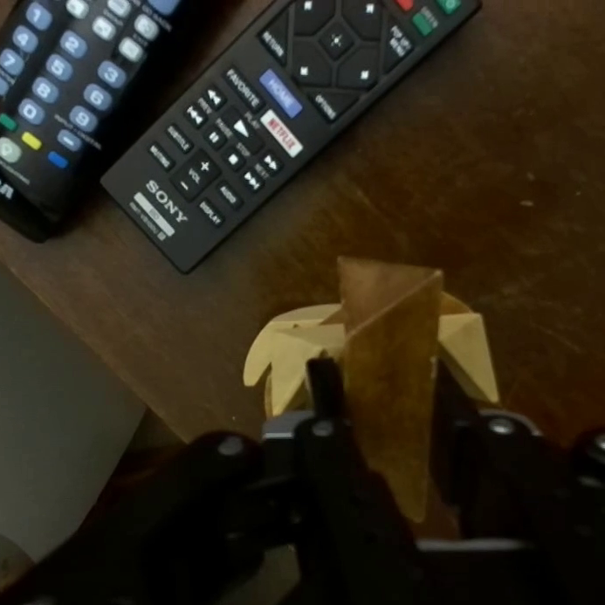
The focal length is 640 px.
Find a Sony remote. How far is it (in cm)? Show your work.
Position in the image: (268, 127)
Edges: (239, 37), (332, 139)
Span in the image = sqrt((332 - 239)**2 + (139 - 37)**2) = 138 px
True span ~ 4.2 cm
Depth = focal length * true span / span in the image = 640 * 4.2 / 138 = 19.5 cm
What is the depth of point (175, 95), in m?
0.218
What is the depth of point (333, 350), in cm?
17.2
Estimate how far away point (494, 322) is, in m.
0.238
